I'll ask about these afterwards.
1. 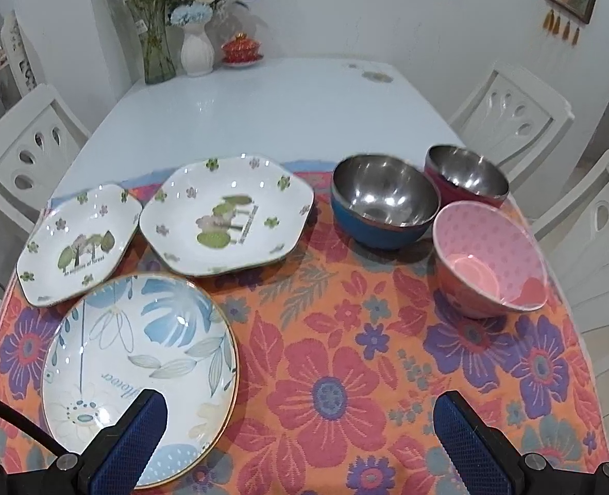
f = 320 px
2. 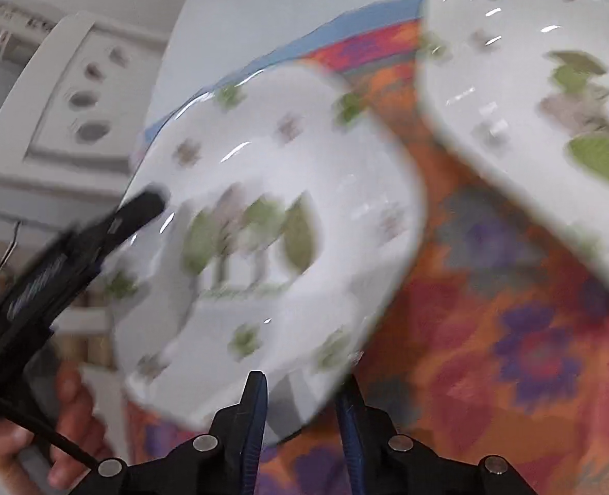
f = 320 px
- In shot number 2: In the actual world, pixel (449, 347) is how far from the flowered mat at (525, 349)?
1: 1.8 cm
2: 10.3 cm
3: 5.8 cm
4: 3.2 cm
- 4
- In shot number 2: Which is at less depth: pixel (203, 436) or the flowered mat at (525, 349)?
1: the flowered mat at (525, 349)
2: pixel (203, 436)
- 2
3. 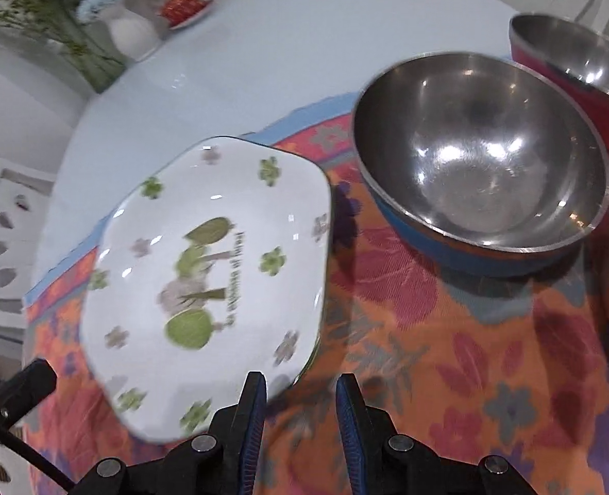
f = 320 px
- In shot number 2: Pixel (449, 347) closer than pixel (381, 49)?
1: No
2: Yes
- 2
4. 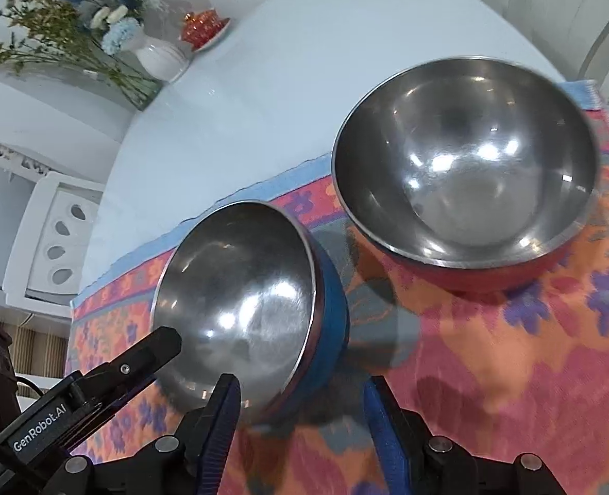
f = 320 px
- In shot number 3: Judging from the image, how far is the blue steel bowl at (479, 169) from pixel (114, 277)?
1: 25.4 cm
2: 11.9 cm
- 1
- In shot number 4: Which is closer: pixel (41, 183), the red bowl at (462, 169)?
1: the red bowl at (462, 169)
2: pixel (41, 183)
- 1
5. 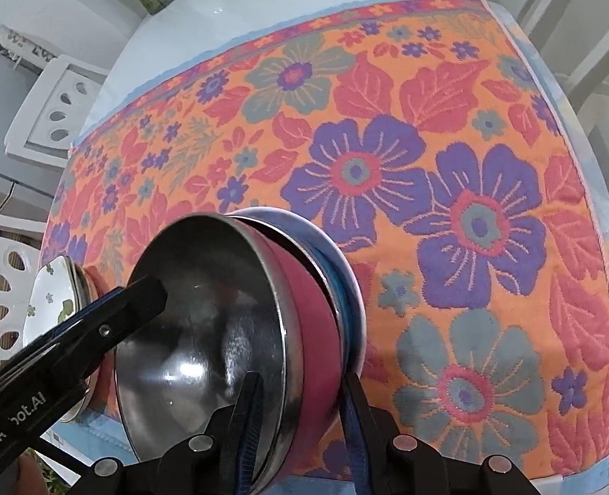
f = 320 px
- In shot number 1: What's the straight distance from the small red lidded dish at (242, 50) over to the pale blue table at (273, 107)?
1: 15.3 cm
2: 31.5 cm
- 2
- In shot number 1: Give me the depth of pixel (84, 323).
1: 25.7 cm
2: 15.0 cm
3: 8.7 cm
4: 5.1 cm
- 1
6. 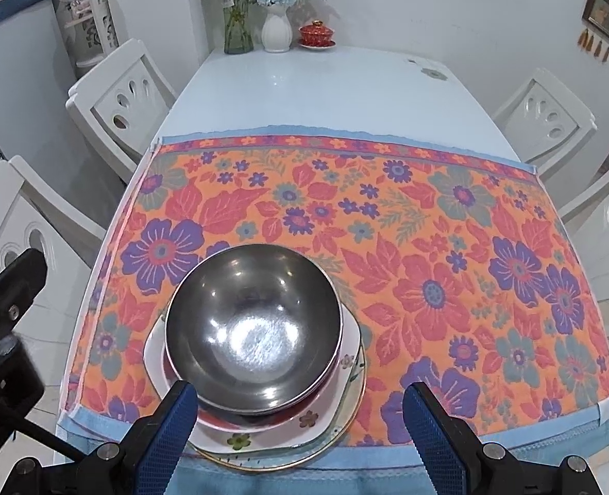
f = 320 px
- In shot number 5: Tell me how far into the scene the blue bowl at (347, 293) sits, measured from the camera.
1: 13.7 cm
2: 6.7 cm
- 1
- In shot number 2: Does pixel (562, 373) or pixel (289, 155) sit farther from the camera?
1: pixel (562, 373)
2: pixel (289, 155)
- 2
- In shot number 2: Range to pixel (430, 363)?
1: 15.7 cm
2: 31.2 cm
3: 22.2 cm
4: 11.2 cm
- 4
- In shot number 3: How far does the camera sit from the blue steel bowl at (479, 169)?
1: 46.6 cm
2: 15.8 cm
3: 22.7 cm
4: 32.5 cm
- 2
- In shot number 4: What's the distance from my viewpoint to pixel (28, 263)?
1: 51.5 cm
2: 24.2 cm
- 1
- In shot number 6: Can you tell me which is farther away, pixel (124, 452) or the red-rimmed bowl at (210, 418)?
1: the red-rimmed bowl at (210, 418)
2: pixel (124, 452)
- 1
